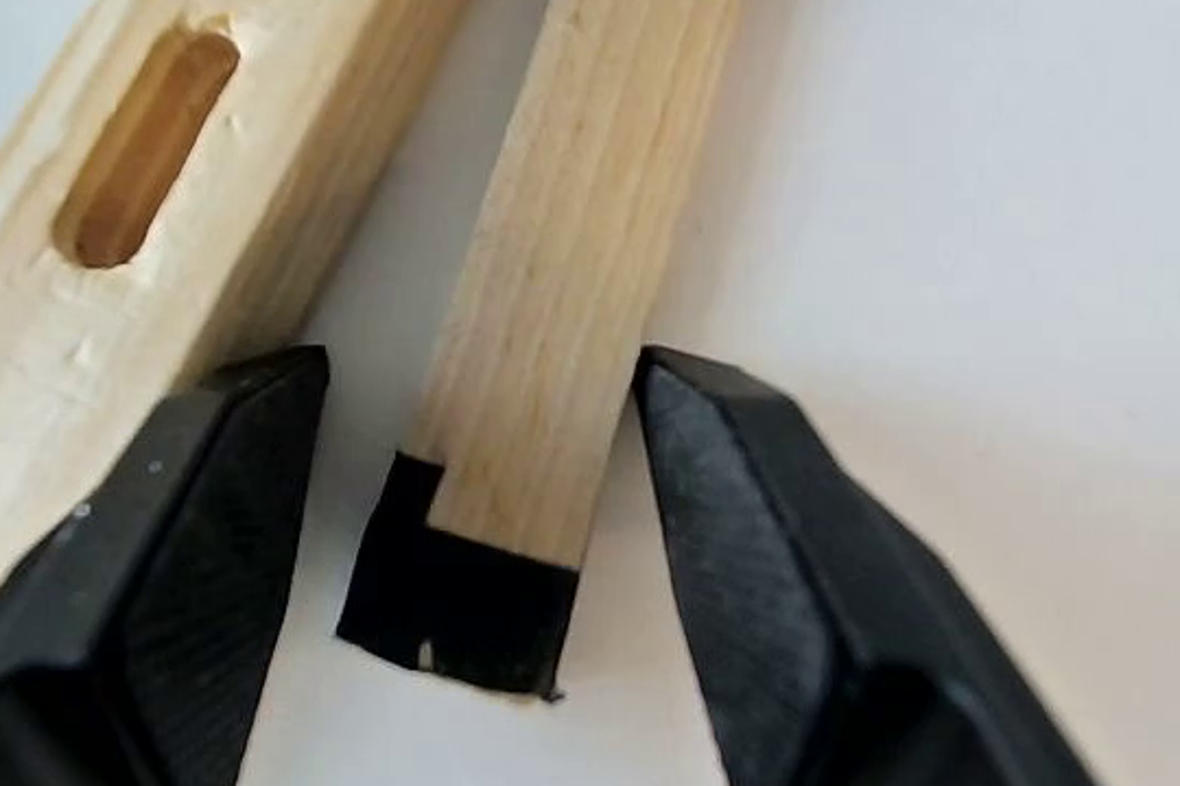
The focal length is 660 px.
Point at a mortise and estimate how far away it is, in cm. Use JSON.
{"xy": [136, 160], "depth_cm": 8.9}
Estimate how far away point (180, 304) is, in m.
0.082
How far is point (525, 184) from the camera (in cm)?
9.2
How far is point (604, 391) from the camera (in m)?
0.088
